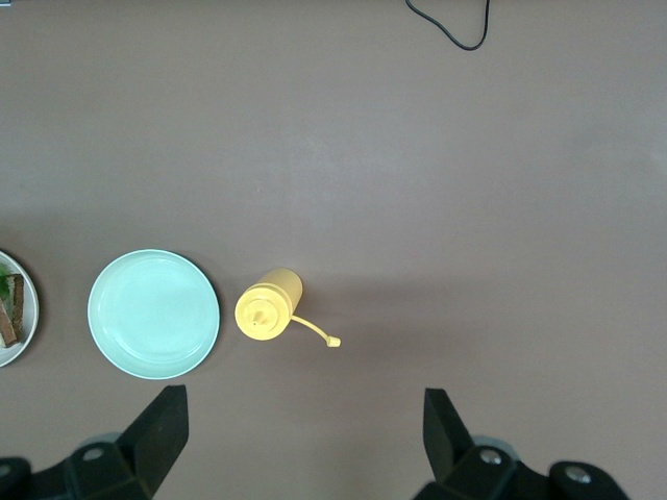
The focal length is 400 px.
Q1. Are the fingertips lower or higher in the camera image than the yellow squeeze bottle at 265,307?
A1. lower

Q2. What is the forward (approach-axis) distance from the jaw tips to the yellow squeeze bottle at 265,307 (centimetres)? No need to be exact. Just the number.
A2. 28

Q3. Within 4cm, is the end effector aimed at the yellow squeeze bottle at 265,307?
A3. no

